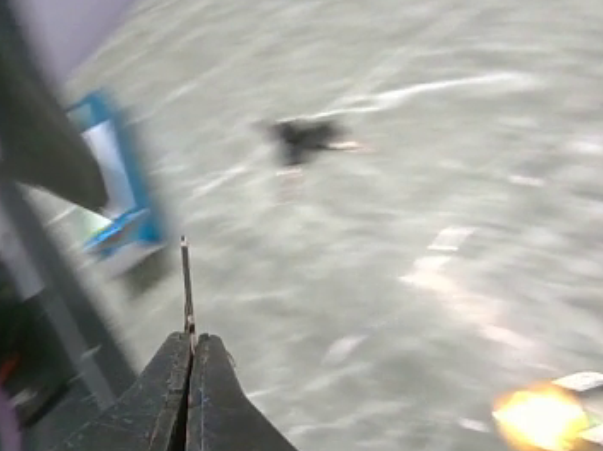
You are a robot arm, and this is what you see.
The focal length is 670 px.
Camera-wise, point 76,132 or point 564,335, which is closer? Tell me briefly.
Point 76,132.

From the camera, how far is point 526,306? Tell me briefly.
Estimated at 36.0 cm.

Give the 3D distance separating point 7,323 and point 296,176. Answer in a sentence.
My estimate is 26.7 cm.

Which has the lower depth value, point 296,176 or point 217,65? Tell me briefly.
Should be point 296,176.

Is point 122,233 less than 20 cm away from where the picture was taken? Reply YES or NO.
NO.

